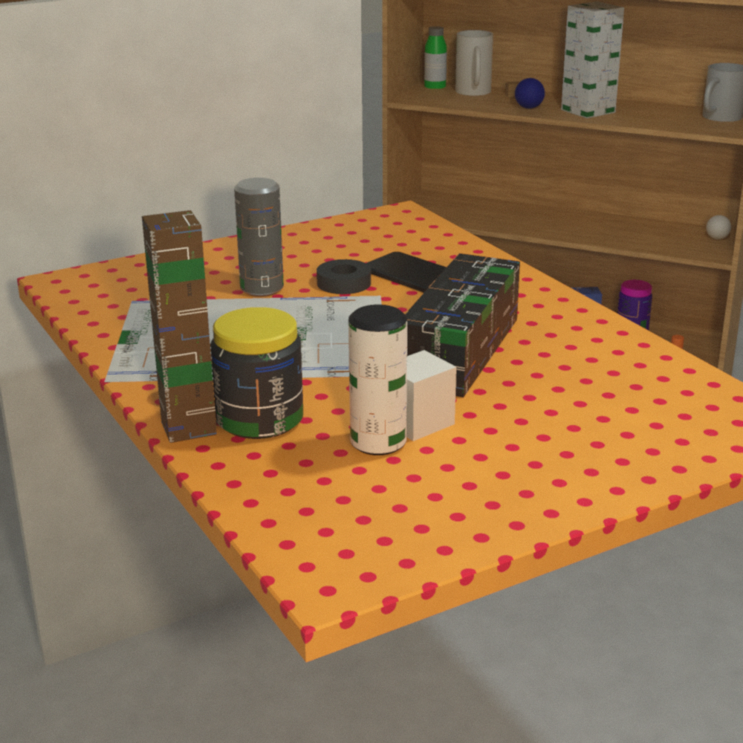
**Question:** Of the two, the point at (x=141, y=541) and the jar located at (x=257, y=372), which is closest to the camera?
**Answer:** Pretty sure it's the jar located at (x=257, y=372).

**Question:** Report the depth value at the box located at (x=466, y=314). [cm]
**Answer:** Its depth is about 125.4 cm.

**Question:** What distance separates the block located at (x=429, y=394) from the camera, in cm?
**Answer:** Around 116.3 cm.

**Question:** Does the point at (x=109, y=461) appear closer to the camera than the point at (x=362, y=322) in this picture? True or false?
**Answer:** false

**Question:** I want to know how far the point at (x=564, y=445) is from the camera. [cm]
**Answer:** Roughly 116.3 cm from the viewpoint.

**Question:** what depth is the point at (x=215, y=389) at
[cm]
**Answer:** I'd estimate 117.4 cm.

**Question:** How far does the point at (x=282, y=411) lie from the point of view of this shot, in cm?
**Answer:** Looks like 116.7 cm.

